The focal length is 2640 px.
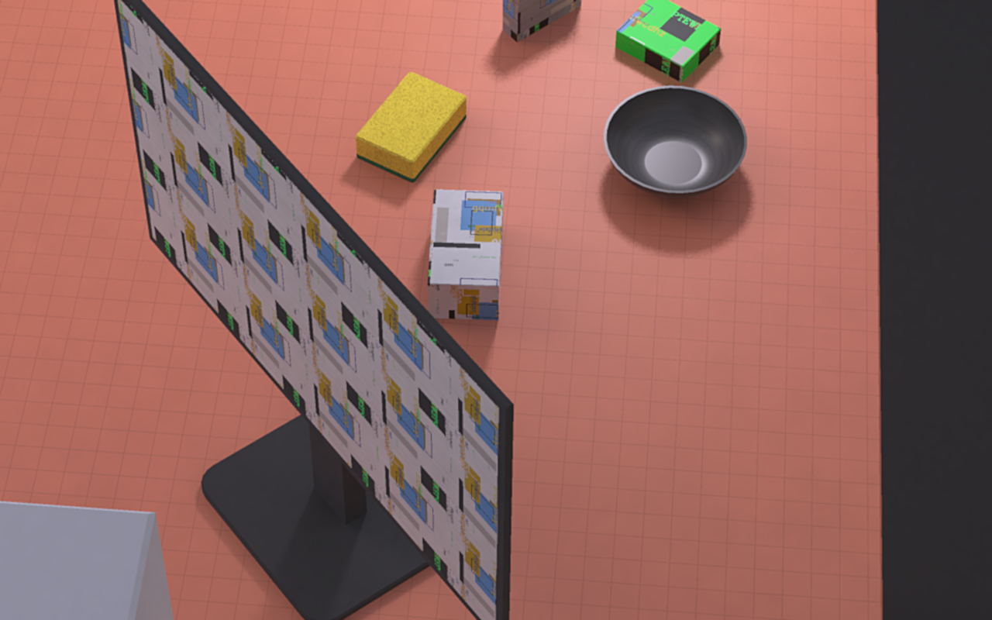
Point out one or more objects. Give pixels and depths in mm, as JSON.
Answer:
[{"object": "sponge", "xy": [411, 127], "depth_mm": 2859}, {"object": "bowl", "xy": [675, 141], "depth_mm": 2891}]

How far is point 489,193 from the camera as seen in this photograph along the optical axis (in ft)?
9.096

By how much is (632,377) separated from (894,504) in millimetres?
1011

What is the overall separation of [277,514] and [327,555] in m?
0.069

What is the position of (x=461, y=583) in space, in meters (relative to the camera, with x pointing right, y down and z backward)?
(-0.030, 0.241, -2.336)

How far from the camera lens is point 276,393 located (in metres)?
2.682

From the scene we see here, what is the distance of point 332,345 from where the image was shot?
91.21 inches

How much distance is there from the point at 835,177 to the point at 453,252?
0.444 m

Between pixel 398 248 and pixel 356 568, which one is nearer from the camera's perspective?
pixel 356 568

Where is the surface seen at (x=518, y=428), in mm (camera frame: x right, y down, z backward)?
(22, 119, -2657)

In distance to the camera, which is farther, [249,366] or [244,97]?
[244,97]

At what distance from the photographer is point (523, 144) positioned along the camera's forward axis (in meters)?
2.892

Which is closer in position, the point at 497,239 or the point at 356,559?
the point at 356,559

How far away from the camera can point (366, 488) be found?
7.982 ft

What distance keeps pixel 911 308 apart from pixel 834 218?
1.016 m

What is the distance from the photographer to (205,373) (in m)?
2.696

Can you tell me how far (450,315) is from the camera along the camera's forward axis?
273.6 cm

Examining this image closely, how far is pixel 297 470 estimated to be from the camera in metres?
2.611
